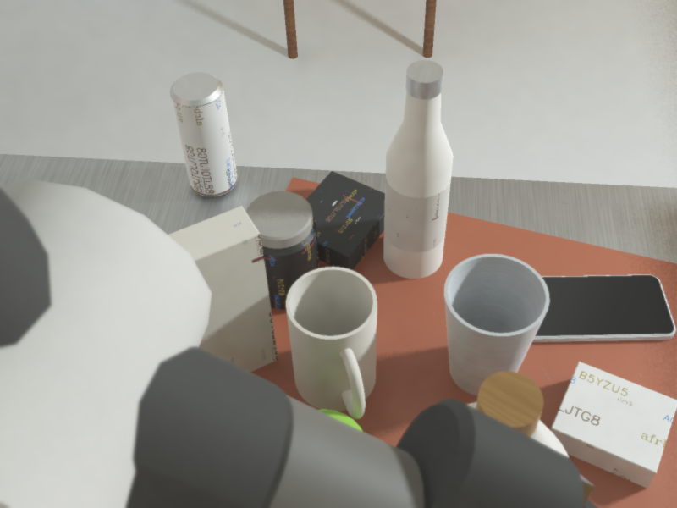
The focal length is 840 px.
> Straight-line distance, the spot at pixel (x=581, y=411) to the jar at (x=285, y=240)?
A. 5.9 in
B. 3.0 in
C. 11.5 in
C. 11.5 in
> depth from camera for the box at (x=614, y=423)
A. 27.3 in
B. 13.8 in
A. 27.3 in
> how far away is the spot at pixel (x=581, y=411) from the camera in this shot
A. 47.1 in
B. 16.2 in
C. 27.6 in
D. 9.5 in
C. 27.6 in
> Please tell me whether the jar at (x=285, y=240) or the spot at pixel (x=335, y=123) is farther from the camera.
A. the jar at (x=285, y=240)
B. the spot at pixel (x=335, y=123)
B. the spot at pixel (x=335, y=123)
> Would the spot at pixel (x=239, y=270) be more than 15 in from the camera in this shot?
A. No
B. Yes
B. Yes
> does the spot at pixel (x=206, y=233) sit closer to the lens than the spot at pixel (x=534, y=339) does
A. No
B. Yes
B. Yes
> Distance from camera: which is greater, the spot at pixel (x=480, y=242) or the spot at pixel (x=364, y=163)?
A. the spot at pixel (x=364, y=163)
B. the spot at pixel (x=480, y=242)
A. the spot at pixel (x=364, y=163)
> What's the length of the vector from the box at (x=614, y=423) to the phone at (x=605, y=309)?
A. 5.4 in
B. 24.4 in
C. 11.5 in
A. 5.4 in
